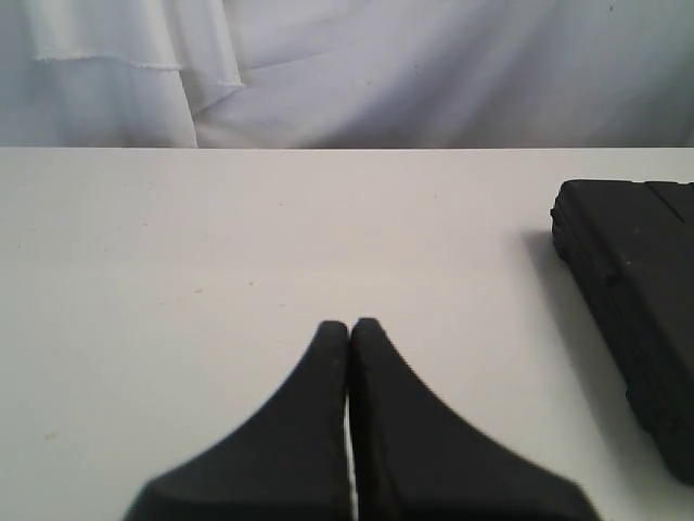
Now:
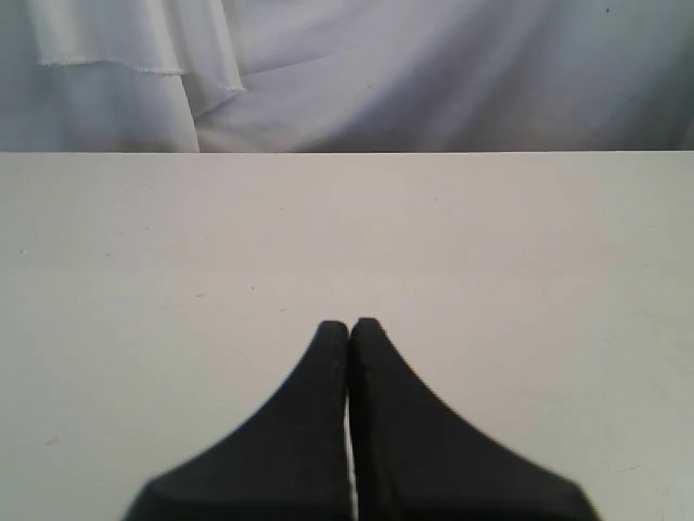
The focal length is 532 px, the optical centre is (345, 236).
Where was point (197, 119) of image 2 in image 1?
[196, 115]
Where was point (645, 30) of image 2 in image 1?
[647, 29]
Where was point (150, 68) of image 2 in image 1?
[148, 64]
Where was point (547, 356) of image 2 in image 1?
[547, 356]
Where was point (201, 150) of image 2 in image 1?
[199, 146]
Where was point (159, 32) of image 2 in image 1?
[158, 27]
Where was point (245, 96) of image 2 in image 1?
[244, 92]
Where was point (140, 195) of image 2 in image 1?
[137, 191]
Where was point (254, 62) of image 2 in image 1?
[253, 58]
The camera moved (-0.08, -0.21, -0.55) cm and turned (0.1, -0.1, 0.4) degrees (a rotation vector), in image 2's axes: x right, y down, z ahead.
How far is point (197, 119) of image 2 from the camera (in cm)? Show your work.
Match in image 1: (196, 115)
Lens distortion: small
Corrected for the turn = (196, 115) rotated by (-0.1, 0.1, -0.4) degrees = (196, 117)
Shift in y = 117 − 119 = -2 px, too small to triangulate
Estimated depth ≈ 90.9 cm
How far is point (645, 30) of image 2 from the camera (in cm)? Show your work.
Match in image 1: (647, 29)
Lens distortion: small
Corrected for the turn = (647, 29) rotated by (-0.1, 0.1, -0.4) degrees = (647, 28)
Shift in x = 647 − 645 = 2 px, too small to triangulate
Estimated depth ≈ 78.6 cm
